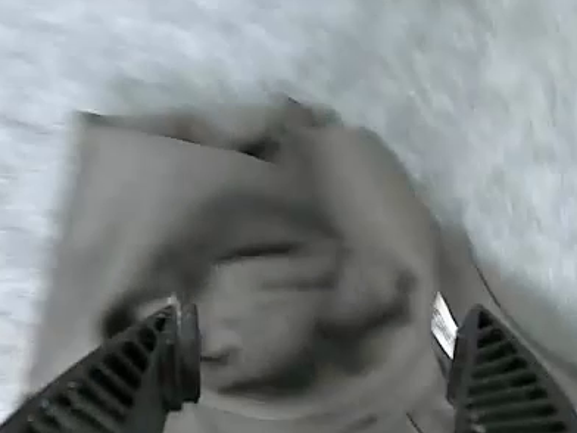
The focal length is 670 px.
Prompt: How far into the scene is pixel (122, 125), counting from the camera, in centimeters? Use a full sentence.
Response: Pixel (122, 125) lies at roughly 23.6 cm from the camera.

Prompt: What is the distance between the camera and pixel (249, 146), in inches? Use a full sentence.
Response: Pixel (249, 146) has a depth from the camera of 9.5 in.

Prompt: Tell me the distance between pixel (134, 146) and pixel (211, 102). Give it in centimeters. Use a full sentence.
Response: Between pixel (134, 146) and pixel (211, 102), the distance is 3.7 cm.

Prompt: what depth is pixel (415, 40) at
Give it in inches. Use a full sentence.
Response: The estimated depth of pixel (415, 40) from the camera is 9.9 in.

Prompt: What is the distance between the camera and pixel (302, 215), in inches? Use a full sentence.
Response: Pixel (302, 215) lies at roughly 9.0 in from the camera.

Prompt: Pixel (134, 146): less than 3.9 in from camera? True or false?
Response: false

